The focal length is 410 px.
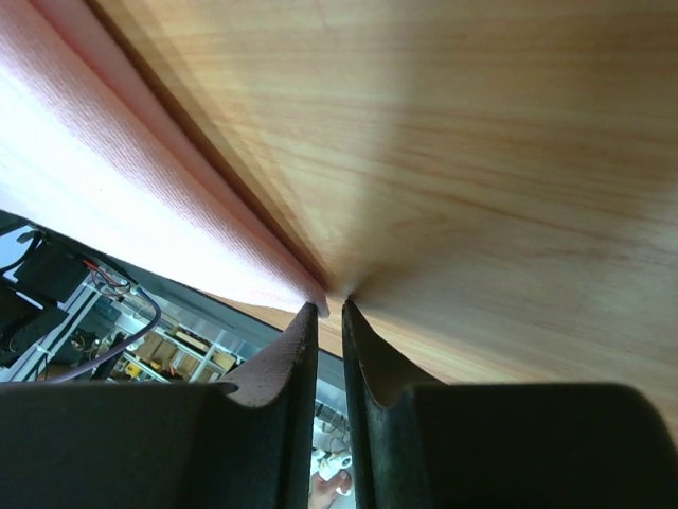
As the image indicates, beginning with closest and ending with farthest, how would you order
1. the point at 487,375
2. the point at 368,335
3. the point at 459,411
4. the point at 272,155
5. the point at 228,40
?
the point at 459,411
the point at 228,40
the point at 272,155
the point at 368,335
the point at 487,375

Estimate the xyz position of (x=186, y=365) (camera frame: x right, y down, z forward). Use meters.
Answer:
(-1.556, 1.188, 4.316)

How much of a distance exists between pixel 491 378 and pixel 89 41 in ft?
0.468

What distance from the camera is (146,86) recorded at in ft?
0.268

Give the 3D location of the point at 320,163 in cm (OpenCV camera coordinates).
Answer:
(-0.3, -1.7, 7.7)

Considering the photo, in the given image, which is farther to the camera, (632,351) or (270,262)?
(270,262)

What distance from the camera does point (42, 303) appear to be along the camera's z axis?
1.505ft

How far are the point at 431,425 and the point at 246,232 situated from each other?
8.6 centimetres

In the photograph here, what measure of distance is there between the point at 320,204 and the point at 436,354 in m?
0.084

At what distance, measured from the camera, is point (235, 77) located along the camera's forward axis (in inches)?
2.64

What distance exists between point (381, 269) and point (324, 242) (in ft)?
0.055

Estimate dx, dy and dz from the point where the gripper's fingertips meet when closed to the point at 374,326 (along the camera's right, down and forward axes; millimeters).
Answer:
(16, 7, 7)

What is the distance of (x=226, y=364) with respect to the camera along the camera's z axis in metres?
4.481

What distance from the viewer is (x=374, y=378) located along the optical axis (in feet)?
0.257

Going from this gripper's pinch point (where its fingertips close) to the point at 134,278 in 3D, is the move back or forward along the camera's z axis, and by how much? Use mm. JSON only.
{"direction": "forward", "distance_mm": 332}

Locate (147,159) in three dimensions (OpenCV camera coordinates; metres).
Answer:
(-0.040, -0.020, 0.088)

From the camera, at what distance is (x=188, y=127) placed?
91mm

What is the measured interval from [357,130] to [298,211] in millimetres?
40

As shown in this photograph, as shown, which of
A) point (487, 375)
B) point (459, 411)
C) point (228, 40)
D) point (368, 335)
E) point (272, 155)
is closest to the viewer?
point (459, 411)

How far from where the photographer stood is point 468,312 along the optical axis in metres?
0.101

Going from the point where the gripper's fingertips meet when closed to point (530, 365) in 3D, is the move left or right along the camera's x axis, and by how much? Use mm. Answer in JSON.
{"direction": "right", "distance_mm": 55}

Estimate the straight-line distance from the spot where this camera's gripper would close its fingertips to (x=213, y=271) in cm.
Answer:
4.4

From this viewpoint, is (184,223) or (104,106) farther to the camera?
(184,223)

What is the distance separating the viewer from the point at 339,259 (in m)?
0.114

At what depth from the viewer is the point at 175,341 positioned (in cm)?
425.1

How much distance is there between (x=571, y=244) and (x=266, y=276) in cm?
9.0

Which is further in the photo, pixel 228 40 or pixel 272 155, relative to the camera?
pixel 272 155
